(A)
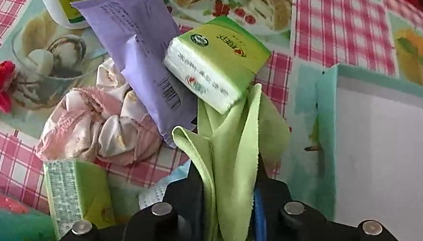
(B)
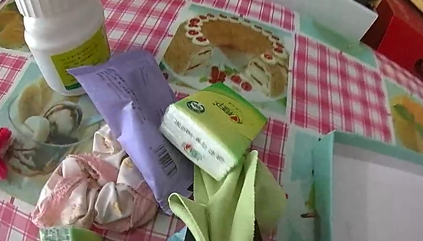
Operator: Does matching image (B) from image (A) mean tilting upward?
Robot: Yes
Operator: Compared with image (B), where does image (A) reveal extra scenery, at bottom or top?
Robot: Bottom
